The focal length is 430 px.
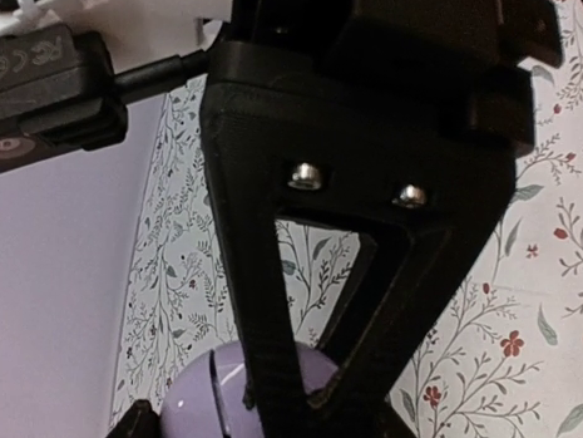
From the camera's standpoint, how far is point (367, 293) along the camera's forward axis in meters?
0.106

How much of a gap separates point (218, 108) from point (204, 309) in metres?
0.474

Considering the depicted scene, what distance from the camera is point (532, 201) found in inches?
11.63

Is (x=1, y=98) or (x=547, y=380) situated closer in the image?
(x=1, y=98)

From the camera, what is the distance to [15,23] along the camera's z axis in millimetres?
79

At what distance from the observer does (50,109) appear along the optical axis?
0.082 meters

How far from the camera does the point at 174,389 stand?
9.2cm

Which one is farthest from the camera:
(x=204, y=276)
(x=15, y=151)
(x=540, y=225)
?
(x=204, y=276)

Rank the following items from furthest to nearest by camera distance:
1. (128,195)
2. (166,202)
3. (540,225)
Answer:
1. (128,195)
2. (166,202)
3. (540,225)

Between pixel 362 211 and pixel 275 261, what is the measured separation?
0.020m

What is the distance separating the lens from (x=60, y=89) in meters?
0.080

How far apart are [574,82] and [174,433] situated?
368 mm

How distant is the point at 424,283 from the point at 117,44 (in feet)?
0.301

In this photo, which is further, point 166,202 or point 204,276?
point 166,202

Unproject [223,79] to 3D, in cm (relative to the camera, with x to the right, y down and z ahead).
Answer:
(-1.2, -2.5, 7.3)

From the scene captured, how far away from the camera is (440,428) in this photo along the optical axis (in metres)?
0.289

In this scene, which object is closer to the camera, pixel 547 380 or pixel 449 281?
pixel 449 281

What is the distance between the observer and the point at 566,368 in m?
0.243

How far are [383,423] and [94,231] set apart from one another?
2.257 feet

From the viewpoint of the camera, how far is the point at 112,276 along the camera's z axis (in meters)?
0.681

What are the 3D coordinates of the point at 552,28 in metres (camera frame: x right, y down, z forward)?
(0.051, -0.036, 0.066)

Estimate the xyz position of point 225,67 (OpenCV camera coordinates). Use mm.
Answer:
(-12, -27, 73)

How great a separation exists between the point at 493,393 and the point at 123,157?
697mm
